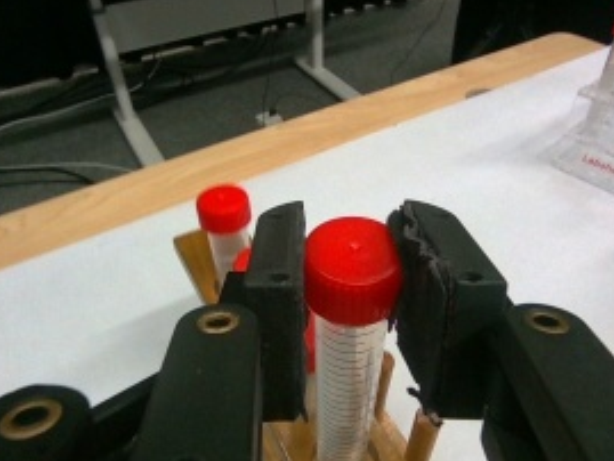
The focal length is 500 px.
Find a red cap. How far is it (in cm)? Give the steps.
Position in the image: (222, 206)
Edges: (197, 208), (249, 208)
Span in the image = 249 - 197 = 52 px
True span ~ 2.0 cm
Depth = focal length * true span / span in the image = 500 * 2.0 / 52 = 19.2 cm
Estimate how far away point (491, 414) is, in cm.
7.6
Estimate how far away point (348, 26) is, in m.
2.36
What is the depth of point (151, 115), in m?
1.78
